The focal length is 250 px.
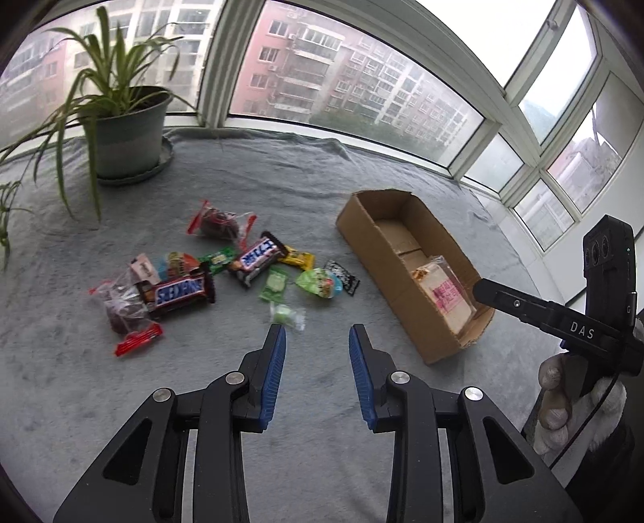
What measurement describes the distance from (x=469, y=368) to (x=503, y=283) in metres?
0.36

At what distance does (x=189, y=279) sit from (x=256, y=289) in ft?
0.25

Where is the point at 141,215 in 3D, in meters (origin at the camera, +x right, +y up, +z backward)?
(-0.226, 0.067, -0.255)

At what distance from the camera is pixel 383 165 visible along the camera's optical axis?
61.6 centimetres

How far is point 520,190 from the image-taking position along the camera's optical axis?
1.08 m

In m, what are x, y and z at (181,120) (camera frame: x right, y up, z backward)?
(-0.278, 0.301, -0.384)

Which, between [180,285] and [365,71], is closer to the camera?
[180,285]

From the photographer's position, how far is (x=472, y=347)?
13.32 inches

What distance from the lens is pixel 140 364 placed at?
0.17 meters

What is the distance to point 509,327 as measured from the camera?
42.4 centimetres

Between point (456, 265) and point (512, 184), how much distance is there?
128.4cm

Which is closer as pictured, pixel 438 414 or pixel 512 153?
pixel 438 414

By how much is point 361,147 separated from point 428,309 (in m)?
0.50

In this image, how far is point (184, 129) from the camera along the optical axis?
0.37 metres

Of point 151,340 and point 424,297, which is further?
point 424,297

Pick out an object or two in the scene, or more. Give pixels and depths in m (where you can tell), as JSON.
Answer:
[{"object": "grey-covered tabletop", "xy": [402, 173], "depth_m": 0.641}, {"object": "loose snacks", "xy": [219, 259], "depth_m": 0.261}, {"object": "potted plant", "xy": [120, 133]}]

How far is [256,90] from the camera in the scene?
0.42 meters

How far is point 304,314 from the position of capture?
10.19 inches
